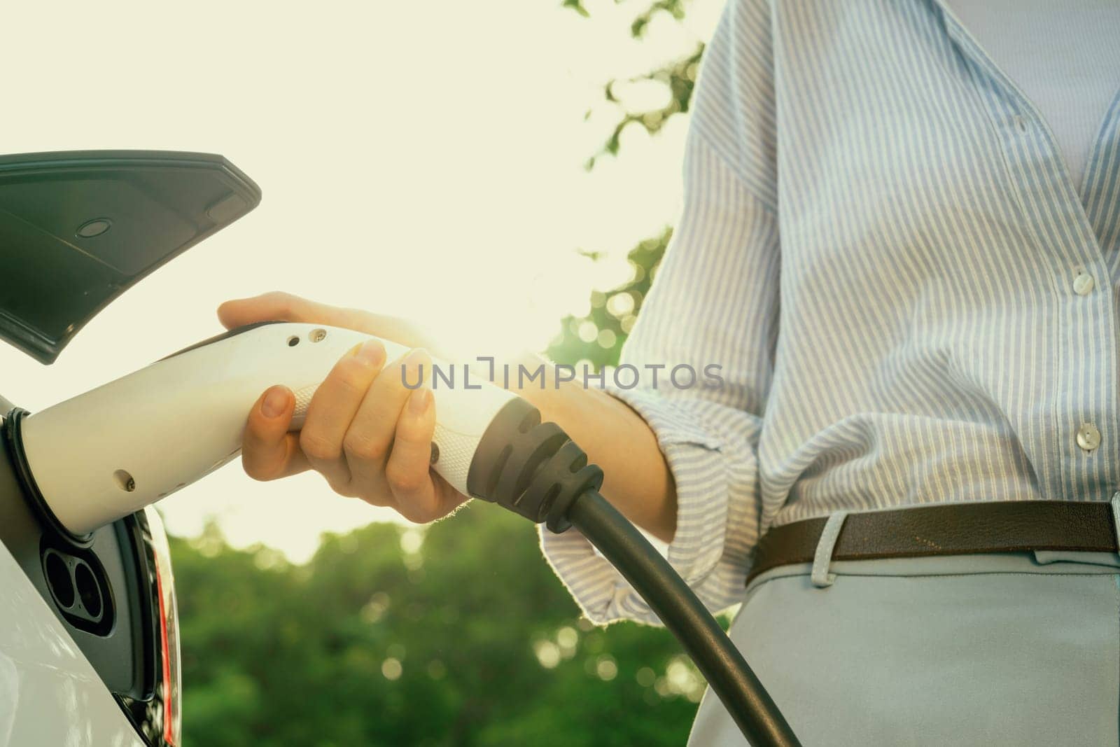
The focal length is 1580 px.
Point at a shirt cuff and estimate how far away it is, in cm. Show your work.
Location: (691, 515)
Edges: (593, 621), (705, 430)
Apparent span = √((705 - 593)² + (621 - 430)²) = 221 px
True span ≈ 14.0 cm
Depth = focal length × true span / apparent span = 1580 × 14.0 / 221 = 100.1 cm
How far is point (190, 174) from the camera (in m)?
0.783
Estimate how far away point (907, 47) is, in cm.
99.8
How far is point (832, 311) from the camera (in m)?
0.988
